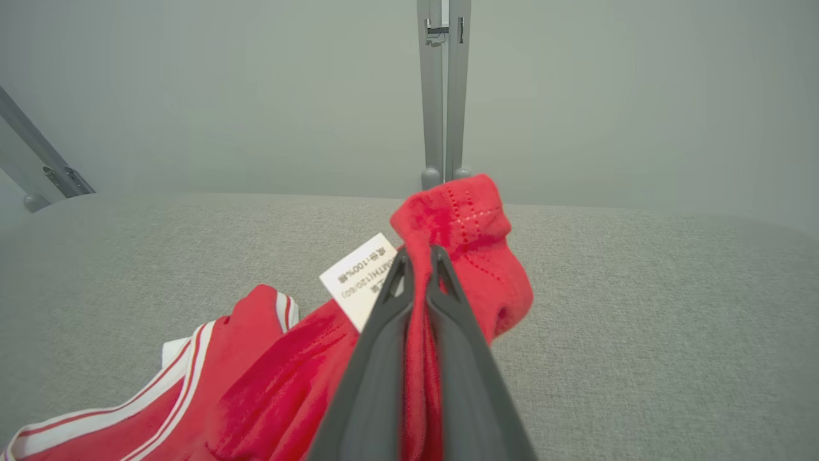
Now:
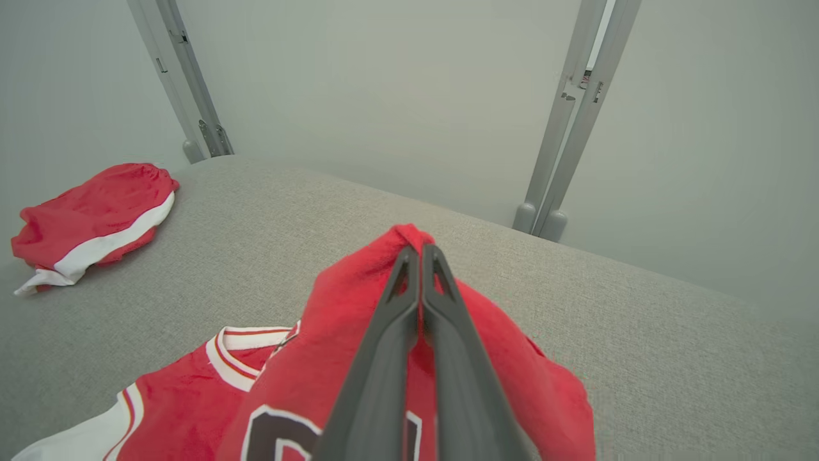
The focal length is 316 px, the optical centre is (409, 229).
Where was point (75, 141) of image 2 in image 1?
out of view
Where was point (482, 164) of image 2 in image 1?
[371, 138]
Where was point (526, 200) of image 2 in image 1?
[427, 165]
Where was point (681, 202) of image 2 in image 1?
[571, 129]
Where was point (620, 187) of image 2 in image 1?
[511, 129]
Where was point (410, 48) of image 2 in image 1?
[250, 24]
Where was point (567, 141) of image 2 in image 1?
[447, 93]
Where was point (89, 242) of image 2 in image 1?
out of view
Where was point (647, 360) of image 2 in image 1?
[557, 306]
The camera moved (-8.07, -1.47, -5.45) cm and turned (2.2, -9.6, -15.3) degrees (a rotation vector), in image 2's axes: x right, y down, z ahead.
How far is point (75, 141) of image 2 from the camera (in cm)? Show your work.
Match in image 1: out of view, so can't triangulate
Depth by eye ≈ 64.7 cm
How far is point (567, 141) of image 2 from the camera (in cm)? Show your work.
Match in image 1: (447, 93)
Lens distortion: small
With the camera's turn undone = (447, 93) rotated by (-2.2, 9.6, 15.3) degrees = (535, 124)
Shift in x = 535 - 567 = -32 px
Pixels from centre = 535 - 409 = 126 px
Depth = (focal length × move right - pixels from centre × move ahead) / shift = (316 × (-8.07) - 126 × (-5.45)) / (-32) = (-2550.12 - (-686.7)) / (-32) = -1863.42 / (-32) = 58.2 cm
